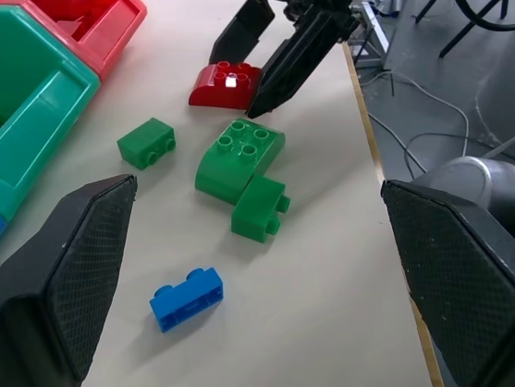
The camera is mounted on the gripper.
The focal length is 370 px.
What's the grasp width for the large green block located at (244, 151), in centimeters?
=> 3.2 cm
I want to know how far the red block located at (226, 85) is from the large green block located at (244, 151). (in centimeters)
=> 6.3 cm
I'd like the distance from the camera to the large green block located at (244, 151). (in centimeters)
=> 21.6 cm
